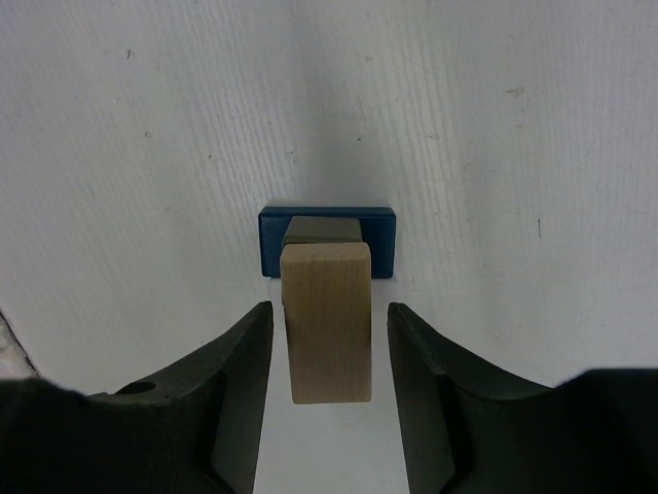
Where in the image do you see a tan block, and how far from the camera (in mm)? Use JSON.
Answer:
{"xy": [327, 340], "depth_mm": 140}

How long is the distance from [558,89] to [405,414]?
5.63 inches

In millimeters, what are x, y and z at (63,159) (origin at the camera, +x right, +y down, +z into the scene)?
(-121, -42, 177)

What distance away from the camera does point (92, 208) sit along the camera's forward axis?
7.26 inches

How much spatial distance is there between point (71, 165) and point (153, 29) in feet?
0.229

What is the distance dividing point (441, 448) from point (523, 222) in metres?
0.137

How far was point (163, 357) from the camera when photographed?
212 millimetres

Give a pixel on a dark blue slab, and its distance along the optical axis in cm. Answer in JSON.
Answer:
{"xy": [378, 242], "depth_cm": 17.5}

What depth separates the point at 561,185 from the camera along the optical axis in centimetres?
17.8

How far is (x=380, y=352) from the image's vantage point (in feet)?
0.688

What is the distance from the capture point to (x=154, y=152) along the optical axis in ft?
0.575

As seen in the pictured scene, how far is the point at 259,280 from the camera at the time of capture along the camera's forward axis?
0.196 meters

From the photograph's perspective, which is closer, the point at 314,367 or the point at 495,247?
the point at 314,367

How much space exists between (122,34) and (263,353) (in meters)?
0.138

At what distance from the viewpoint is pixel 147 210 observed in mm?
184

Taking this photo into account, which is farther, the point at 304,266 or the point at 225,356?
the point at 304,266

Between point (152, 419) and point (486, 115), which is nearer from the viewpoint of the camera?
point (152, 419)

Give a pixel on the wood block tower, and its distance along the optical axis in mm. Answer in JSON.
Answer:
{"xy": [327, 309], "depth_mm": 137}

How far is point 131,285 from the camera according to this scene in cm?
19.8

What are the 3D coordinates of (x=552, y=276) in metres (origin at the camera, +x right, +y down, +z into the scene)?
(0.104, 0.011, 0.193)
